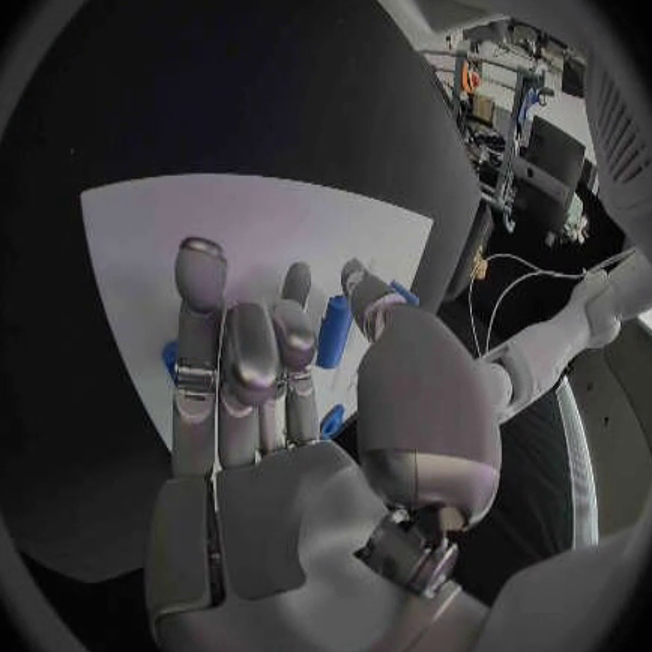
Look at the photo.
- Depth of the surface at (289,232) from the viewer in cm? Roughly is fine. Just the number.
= 13
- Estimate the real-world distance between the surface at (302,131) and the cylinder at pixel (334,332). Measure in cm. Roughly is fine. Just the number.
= 12
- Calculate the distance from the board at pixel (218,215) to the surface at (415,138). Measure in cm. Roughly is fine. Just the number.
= 21
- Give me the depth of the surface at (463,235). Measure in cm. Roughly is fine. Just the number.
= 50
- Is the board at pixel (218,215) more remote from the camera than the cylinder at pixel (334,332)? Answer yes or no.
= no
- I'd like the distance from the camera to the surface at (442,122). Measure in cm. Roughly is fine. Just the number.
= 19
